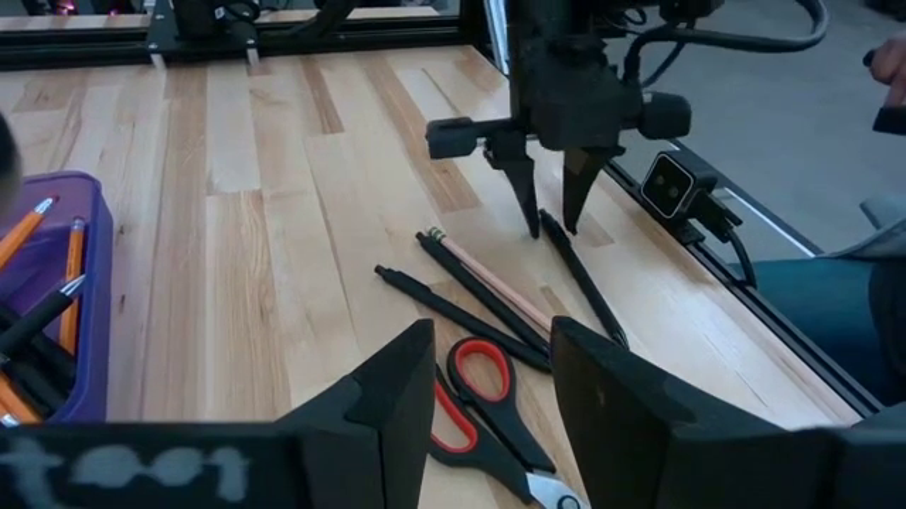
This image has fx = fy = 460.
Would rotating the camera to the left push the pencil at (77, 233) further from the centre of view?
No
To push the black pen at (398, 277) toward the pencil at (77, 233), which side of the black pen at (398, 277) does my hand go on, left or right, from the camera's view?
Right
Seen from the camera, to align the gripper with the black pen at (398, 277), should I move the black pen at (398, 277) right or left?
Right
